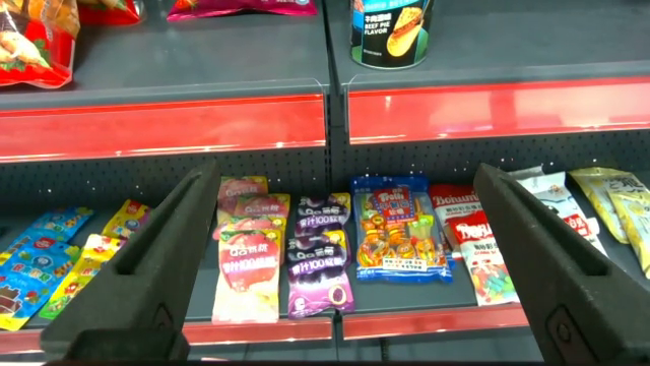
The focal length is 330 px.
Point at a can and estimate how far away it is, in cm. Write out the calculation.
Position in the image: (391, 21)
Endpoints: (351, 34), (428, 34)
Span in pixels = 428 − 351 = 77 px
True span ≈ 5.9 cm
Depth = focal length × true span / span in pixels = 330 × 5.9 / 77 = 25.3 cm
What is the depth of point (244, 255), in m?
0.592
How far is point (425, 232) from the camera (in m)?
0.611
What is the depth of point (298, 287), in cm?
56.5
